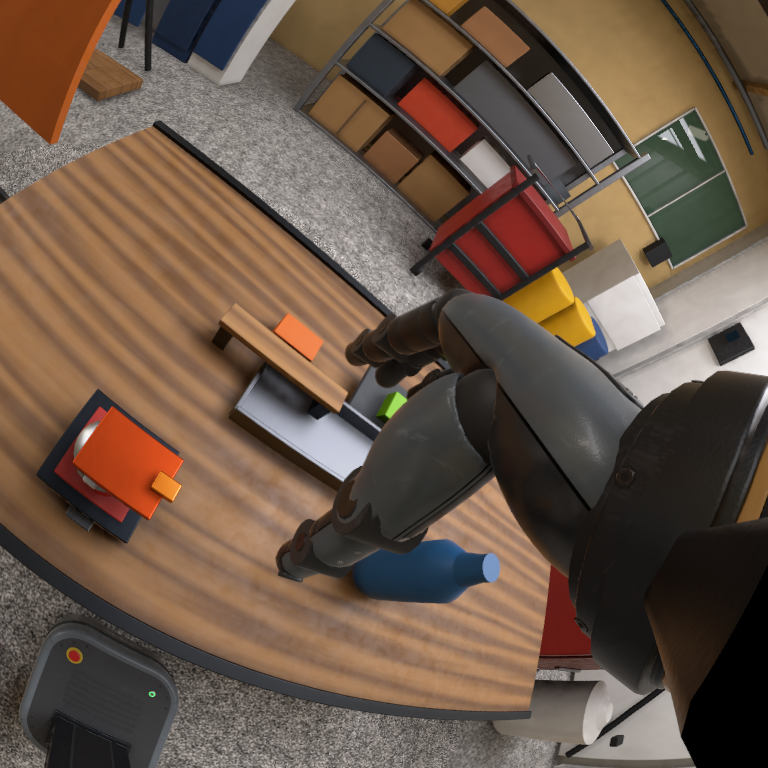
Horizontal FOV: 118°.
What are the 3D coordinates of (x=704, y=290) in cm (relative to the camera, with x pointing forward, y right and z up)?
(327.8, 390.3, 113.9)

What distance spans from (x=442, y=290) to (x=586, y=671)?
3403mm

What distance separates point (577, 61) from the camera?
2620mm

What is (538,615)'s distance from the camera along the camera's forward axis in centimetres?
85.3

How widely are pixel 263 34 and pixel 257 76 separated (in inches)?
27.71

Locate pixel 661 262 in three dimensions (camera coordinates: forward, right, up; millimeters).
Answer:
(3817, 3670, 1607)

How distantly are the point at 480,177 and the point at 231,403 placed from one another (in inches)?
124.32

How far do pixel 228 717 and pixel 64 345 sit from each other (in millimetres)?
1340

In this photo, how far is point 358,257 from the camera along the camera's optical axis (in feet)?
7.788

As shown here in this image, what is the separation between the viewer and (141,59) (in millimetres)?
1692

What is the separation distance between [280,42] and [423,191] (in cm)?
304.6

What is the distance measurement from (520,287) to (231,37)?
2.958 metres

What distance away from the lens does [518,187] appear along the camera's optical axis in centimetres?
200.0

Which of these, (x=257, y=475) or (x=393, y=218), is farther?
(x=393, y=218)

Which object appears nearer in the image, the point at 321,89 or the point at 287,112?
the point at 287,112

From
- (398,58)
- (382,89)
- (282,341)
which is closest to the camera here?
(282,341)

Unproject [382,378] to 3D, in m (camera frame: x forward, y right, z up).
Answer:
(0.217, -0.001, 0.003)

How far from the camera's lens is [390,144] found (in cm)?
284.5

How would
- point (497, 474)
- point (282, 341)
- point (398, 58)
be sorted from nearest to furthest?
1. point (497, 474)
2. point (282, 341)
3. point (398, 58)

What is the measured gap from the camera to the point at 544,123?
233.0 centimetres

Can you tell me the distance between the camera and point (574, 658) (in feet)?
3.133

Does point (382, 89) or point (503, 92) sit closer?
point (503, 92)

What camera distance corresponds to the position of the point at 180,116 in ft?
5.849
